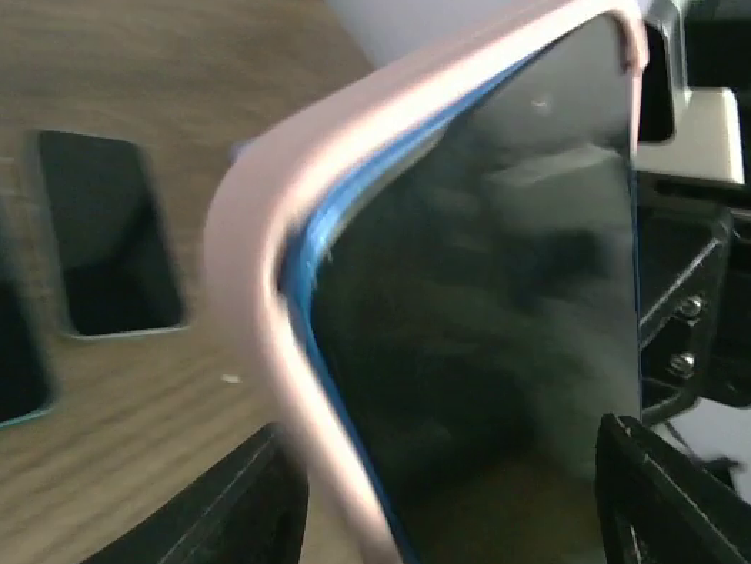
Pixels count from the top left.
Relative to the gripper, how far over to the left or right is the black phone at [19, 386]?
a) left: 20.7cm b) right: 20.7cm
a
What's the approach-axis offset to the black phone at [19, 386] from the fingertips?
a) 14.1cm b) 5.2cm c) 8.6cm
a
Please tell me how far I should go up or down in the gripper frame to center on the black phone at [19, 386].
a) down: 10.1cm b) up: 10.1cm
a
